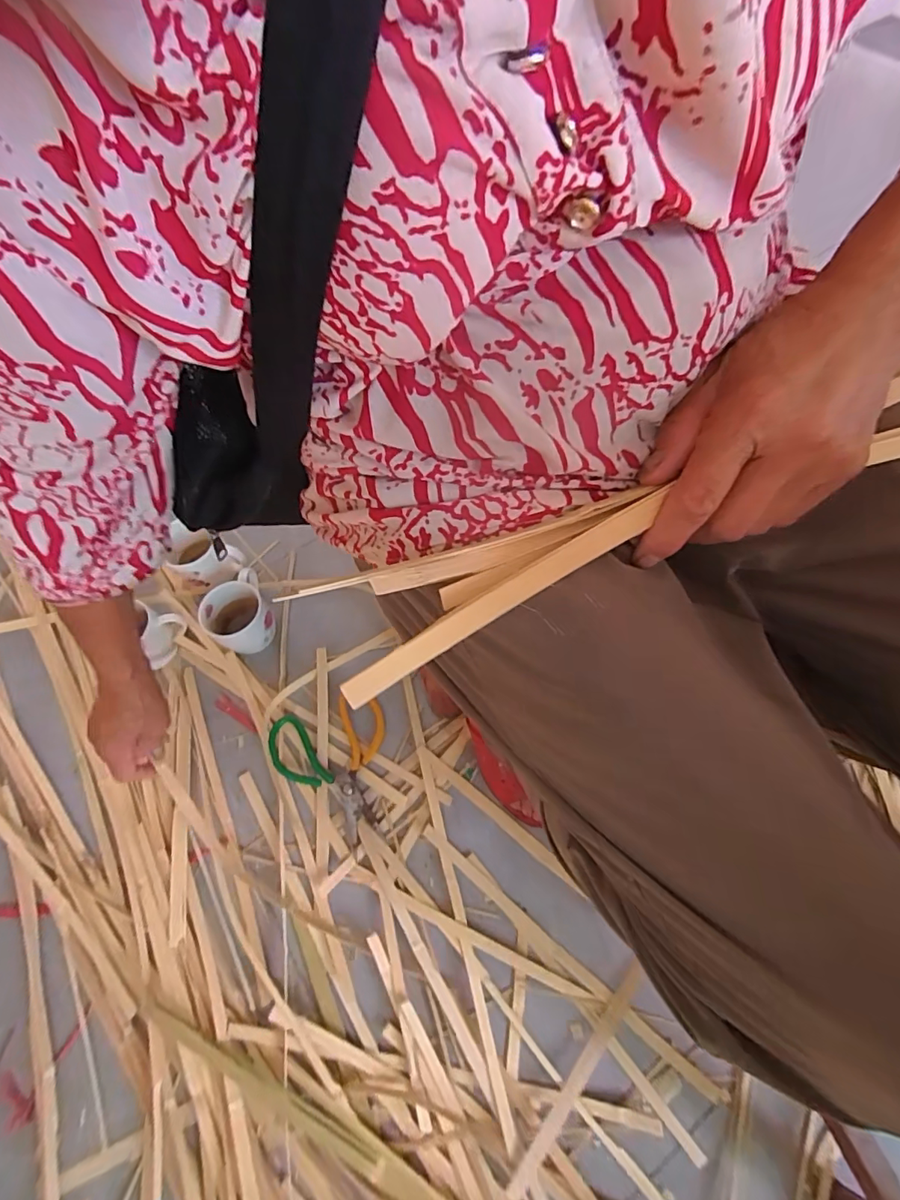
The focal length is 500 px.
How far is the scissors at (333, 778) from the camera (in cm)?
62.1
